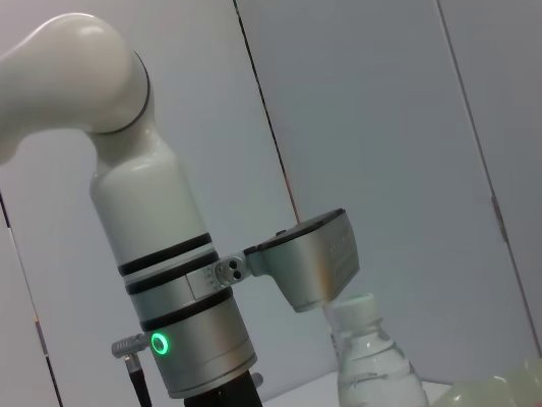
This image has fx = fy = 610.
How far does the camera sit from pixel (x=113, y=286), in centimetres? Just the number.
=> 85.3
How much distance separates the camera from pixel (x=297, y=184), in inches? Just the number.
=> 37.6
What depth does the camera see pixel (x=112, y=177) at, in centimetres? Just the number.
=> 38.6
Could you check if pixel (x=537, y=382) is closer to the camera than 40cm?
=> Nope.
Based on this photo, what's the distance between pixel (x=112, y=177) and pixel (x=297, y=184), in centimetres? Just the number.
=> 58.6
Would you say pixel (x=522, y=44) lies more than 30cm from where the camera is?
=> Yep.
